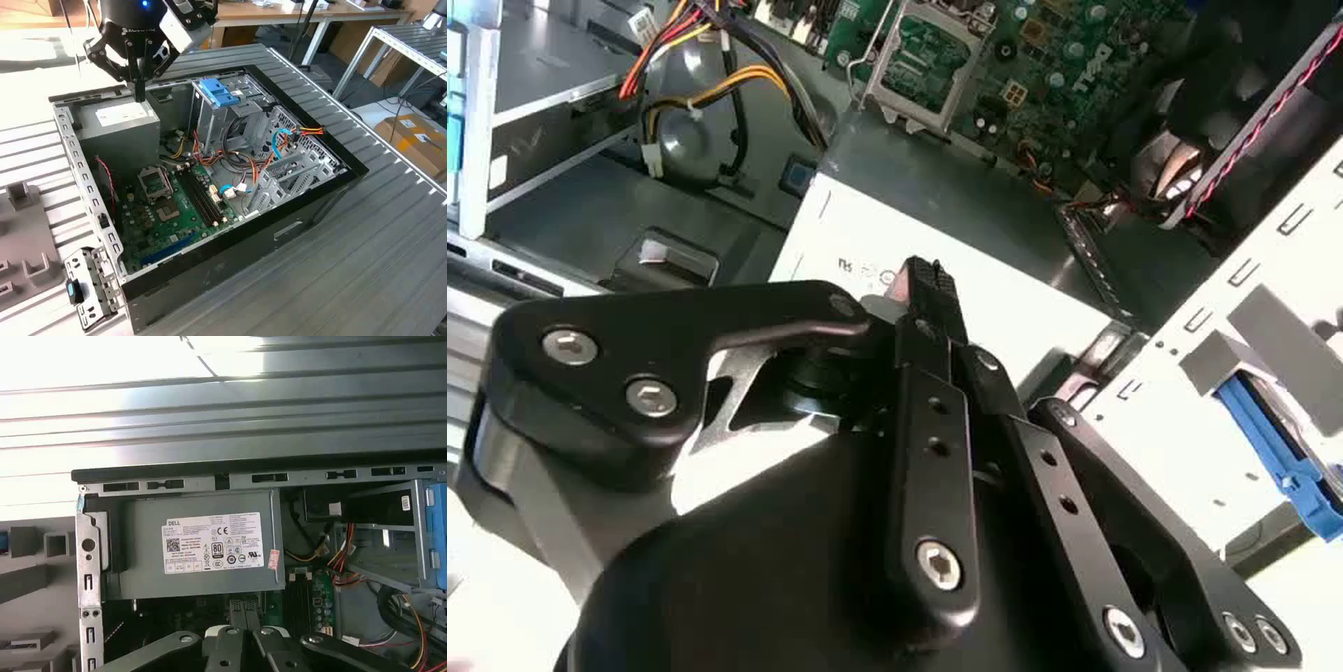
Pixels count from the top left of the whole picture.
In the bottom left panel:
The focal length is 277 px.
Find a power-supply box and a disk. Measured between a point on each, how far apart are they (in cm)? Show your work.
Power-supply box: at (202, 545), depth ≈ 21.5 cm
Disk: at (438, 533), depth ≈ 20.8 cm
Difference across the image ≈ 18.1 cm
Depth difference = 21.5 - 20.8 = 0.7 cm
Total distance = sqrt(difference across the image^2 + depth difference^2) = sqrt(18.1^2 + 0.7^2) = 18.1 cm
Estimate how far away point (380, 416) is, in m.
0.382
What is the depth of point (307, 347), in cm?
38.5
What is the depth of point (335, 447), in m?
0.379
